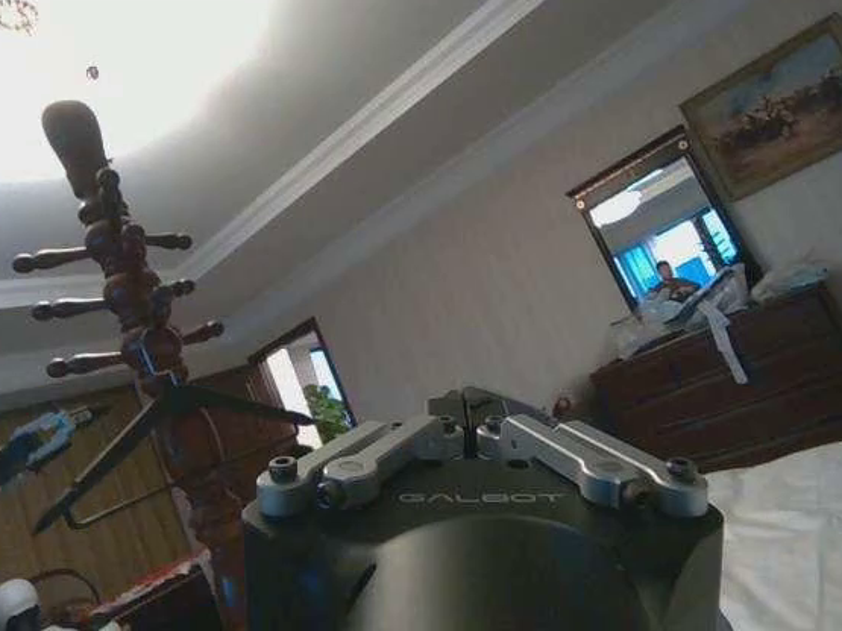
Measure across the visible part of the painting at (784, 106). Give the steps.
Physical span: about 60.4 cm
Edge pixels: (757, 59), (816, 160)
Span in the image = sqrt((816 - 757)^2 + (160 - 59)^2) = 117 px
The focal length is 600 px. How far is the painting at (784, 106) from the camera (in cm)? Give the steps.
Distance = focal length * physical span / span in the image = 600 * 60.4 / 117 = 309.7 cm
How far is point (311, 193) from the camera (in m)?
3.59
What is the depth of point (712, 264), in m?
3.23
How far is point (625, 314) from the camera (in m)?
3.54
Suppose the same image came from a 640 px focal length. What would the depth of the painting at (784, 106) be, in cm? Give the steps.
Distance = focal length * physical span / span in the image = 640 * 60.4 / 117 = 330.4 cm
